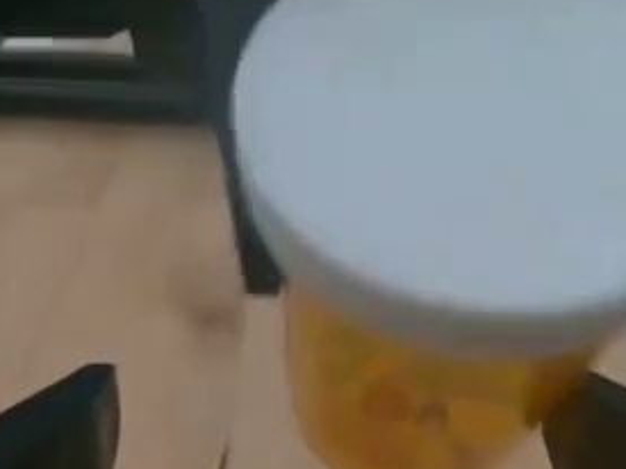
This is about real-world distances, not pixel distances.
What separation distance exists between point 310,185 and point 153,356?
29.1 cm

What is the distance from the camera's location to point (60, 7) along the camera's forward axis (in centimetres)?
14.4

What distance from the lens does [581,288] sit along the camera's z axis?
0.179ft

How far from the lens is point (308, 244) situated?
60mm

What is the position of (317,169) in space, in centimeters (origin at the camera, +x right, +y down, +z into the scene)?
(0.0, -0.5, 6.3)

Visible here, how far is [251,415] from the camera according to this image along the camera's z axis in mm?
314

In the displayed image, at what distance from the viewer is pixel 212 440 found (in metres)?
0.30

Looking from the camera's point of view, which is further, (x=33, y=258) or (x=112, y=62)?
(x=112, y=62)

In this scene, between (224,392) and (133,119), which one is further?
(133,119)

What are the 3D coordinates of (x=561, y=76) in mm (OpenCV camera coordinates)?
(21, -14, 65)

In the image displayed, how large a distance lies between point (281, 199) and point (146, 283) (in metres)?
0.33

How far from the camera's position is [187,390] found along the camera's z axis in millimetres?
321

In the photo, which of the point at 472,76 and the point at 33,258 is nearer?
the point at 472,76

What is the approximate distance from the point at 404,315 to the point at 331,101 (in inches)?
0.83

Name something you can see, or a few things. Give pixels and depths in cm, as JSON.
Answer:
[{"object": "bottle", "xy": [488, 237], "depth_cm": 5.7}]

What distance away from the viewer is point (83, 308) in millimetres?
360

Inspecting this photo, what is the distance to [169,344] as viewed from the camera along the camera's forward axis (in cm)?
34.4
